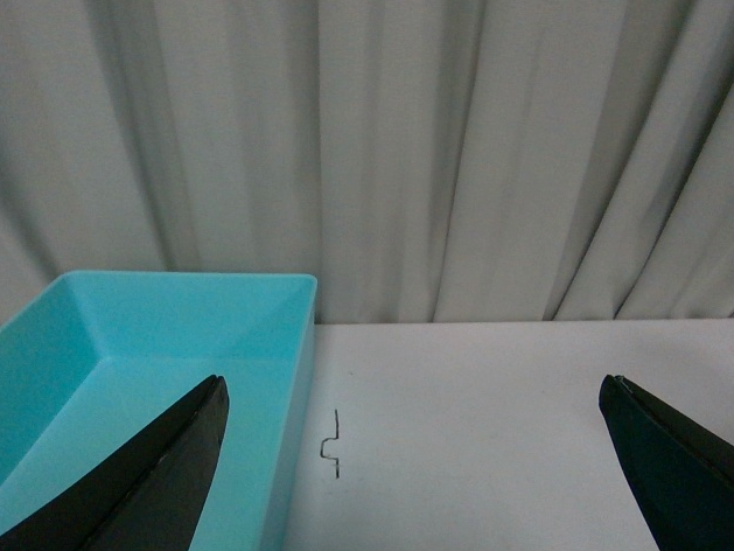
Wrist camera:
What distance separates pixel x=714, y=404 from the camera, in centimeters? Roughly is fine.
44 centimeters.
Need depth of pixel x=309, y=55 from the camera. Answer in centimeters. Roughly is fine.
38 centimeters.
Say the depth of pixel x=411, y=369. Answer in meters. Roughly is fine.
0.47 meters.
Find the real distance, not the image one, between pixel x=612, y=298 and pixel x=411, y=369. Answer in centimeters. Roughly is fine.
26 centimeters.
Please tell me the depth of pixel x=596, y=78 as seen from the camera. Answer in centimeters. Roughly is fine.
39 centimeters.
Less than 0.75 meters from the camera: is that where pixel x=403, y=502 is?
Yes.
